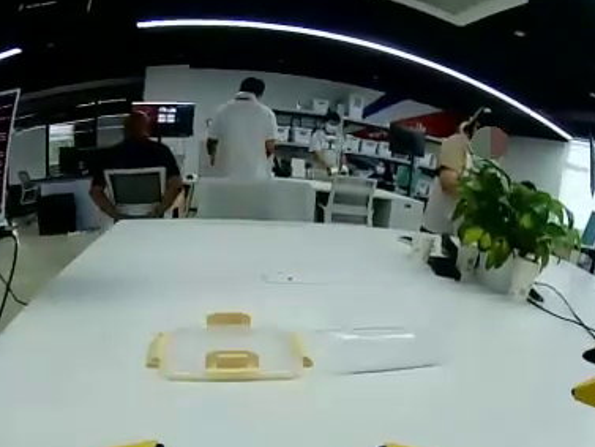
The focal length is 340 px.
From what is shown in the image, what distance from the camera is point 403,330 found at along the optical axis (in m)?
0.50

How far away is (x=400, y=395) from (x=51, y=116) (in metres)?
6.12

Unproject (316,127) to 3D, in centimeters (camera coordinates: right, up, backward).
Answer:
(35.4, 175.3, -588.1)

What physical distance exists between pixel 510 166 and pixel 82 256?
721.5cm

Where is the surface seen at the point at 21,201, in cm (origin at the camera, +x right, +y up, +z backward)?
(-398.2, 57.6, -368.0)

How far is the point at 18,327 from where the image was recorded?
1.190 ft

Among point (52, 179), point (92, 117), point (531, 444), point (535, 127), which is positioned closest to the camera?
point (531, 444)

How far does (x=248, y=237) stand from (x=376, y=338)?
0.59 metres

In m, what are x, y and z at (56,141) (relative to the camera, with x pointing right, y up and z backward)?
(-3.724, 1.532, -4.204)

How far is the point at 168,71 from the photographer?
5.25 m

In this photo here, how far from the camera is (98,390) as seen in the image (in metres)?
0.28

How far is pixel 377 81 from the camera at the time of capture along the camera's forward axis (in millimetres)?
5960

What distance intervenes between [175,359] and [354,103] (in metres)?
6.26

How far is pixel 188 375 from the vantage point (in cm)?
33.0

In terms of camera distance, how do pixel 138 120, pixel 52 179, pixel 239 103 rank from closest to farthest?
pixel 138 120 < pixel 239 103 < pixel 52 179

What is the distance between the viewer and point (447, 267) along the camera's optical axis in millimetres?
870

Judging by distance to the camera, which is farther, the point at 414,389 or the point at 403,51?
the point at 403,51

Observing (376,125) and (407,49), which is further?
(376,125)

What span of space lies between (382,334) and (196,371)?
0.952ft

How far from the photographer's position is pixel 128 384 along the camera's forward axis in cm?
30.1

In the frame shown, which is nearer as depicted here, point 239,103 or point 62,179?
point 239,103

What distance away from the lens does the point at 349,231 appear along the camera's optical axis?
1225 millimetres

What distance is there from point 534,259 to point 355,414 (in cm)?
67.8
